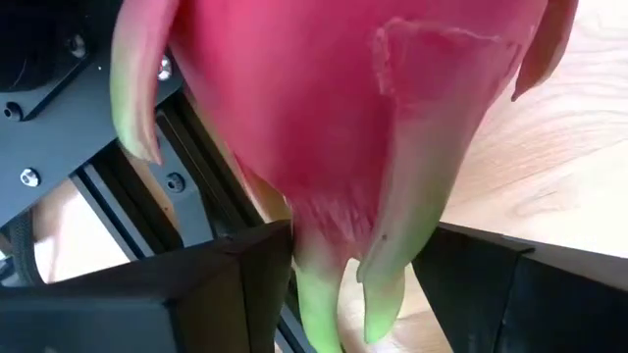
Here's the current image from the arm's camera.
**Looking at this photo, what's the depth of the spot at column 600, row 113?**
Approx. 0.115 meters

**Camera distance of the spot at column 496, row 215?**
Approx. 0.138 meters

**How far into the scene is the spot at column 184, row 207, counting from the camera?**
Approx. 0.154 meters

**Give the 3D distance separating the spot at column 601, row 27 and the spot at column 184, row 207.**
Approx. 0.180 meters

